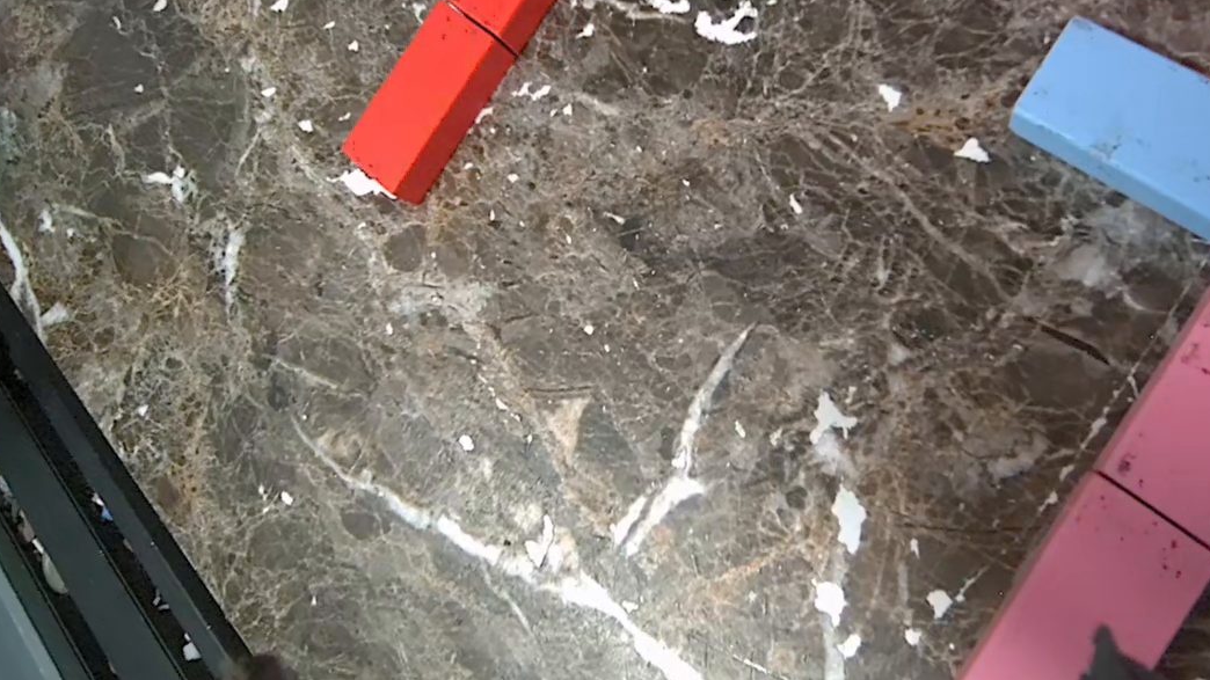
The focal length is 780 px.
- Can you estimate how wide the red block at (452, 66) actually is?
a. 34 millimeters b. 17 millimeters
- a.
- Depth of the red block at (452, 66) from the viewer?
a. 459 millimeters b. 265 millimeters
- b.
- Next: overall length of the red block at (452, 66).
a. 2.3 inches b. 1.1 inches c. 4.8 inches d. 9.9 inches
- a.
